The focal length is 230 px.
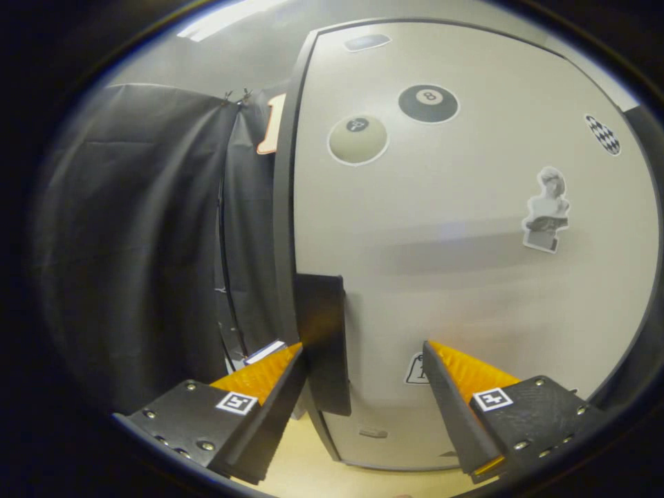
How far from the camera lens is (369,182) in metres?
0.122

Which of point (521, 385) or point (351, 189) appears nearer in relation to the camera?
point (521, 385)

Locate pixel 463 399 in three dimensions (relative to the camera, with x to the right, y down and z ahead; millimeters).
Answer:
(49, 70, 60)

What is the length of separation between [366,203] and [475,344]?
11.6cm

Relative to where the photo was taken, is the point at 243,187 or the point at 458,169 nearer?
the point at 458,169

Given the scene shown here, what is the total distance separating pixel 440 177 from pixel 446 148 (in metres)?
0.021

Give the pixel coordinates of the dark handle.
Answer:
(324, 342)

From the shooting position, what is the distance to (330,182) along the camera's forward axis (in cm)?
13.2

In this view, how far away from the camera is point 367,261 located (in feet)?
0.412

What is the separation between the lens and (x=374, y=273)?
4.89 inches

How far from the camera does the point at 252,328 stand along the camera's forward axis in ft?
2.374

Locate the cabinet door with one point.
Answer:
[474,277]

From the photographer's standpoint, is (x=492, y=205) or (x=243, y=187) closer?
(x=492, y=205)

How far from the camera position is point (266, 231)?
0.695 meters

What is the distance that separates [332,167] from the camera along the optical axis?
0.429ft

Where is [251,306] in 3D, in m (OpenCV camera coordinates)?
(-0.281, 0.219, 0.718)

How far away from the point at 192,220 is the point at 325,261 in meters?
0.573

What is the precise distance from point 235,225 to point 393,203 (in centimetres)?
67.5

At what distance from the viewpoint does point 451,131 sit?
0.329 ft
